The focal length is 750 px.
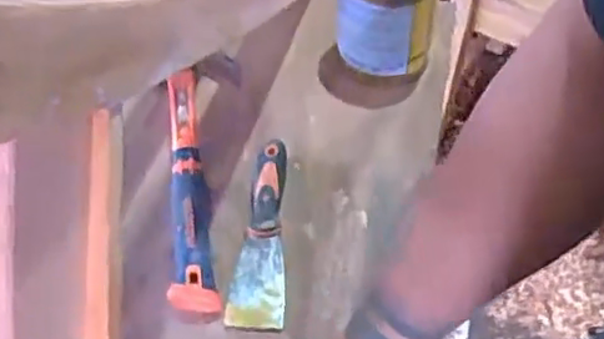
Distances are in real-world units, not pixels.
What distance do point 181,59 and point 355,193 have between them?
1.046 ft

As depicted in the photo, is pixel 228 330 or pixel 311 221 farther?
pixel 311 221

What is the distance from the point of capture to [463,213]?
462 mm

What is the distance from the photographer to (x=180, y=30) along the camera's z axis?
1.456ft

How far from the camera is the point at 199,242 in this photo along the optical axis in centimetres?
66.7

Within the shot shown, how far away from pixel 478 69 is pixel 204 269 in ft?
4.550

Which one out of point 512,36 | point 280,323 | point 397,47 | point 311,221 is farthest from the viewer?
point 512,36

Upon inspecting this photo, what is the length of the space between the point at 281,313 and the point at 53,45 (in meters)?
0.397

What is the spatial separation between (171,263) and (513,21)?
1.029 metres

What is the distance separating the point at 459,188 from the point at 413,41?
14.34 inches

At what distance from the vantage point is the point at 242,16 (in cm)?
57.7

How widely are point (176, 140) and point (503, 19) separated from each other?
0.915m

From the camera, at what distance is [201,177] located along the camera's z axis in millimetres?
724

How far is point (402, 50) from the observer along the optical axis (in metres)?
0.799

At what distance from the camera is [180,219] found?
69.5 cm

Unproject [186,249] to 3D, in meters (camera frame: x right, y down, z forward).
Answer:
(-0.101, 0.070, 0.660)

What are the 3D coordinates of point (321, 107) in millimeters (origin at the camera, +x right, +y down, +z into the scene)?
(20, -65, 788)

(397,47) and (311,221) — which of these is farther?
(397,47)

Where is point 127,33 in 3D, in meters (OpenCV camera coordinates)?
(-0.085, -0.067, 0.369)

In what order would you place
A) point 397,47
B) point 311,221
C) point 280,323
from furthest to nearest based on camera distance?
point 397,47
point 311,221
point 280,323

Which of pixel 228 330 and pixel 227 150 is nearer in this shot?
pixel 228 330

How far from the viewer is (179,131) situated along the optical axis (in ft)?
2.511

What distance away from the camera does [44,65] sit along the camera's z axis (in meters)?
0.297
